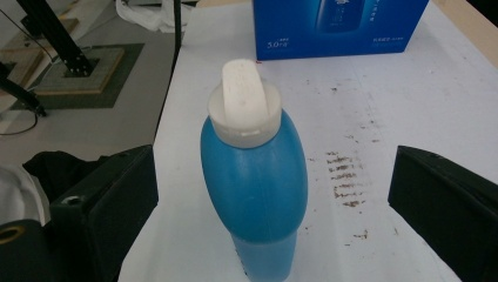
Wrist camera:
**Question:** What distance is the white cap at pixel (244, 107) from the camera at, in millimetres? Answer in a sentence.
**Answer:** The white cap at pixel (244, 107) sits 103 mm from the camera.

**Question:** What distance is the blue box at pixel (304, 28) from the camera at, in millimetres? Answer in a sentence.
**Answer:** The blue box at pixel (304, 28) sits 389 mm from the camera.

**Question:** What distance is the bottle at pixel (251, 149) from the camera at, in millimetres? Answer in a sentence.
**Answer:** The bottle at pixel (251, 149) sits 112 mm from the camera.

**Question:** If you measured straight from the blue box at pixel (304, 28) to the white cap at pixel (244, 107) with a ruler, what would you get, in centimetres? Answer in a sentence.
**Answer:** From the blue box at pixel (304, 28) to the white cap at pixel (244, 107) it is 33.7 cm.

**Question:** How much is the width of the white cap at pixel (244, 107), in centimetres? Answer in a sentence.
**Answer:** The breadth of the white cap at pixel (244, 107) is about 3.0 cm.

